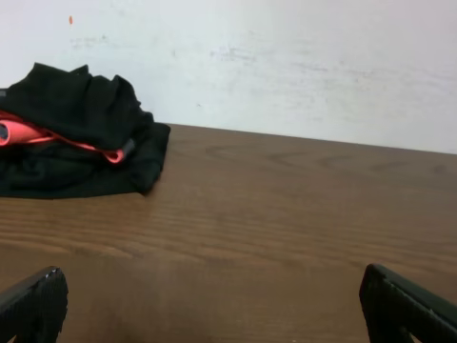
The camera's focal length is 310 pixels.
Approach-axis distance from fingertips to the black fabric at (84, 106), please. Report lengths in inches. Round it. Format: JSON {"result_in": 12}
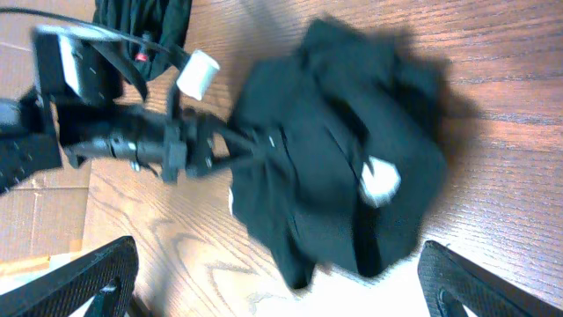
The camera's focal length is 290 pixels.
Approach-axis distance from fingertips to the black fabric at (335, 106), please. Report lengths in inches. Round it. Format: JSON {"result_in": 6}
